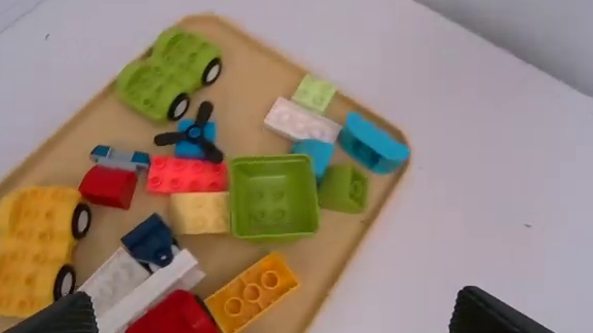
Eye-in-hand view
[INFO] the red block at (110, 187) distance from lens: 310 millimeters
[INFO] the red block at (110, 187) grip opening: 40 millimeters
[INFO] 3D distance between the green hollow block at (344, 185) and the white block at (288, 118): 85 millimeters
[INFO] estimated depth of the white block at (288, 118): 371 millimeters
